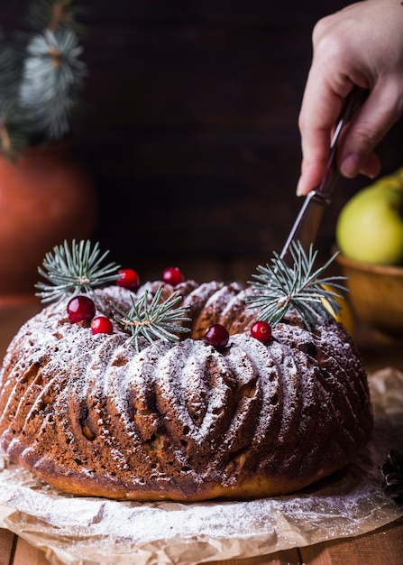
distance camera the knife at <326, 185>
In centimeters, please. Tell me briefly. The depth is 84 centimetres.
how far is it the knife handle at <342, 123> to the knife at <326, 185>
In centimeters, please. Tell me briefly. It's about 4 centimetres.
Find the depth of the pine sprig on cake at <295, 288>. In centimeters, please. Tell me briefly. Close to 75 centimetres.
Give me the range from the camera to the fir branch at <51, 82>. In centimeters, please. Tell me briefly. 107 centimetres, roughly.
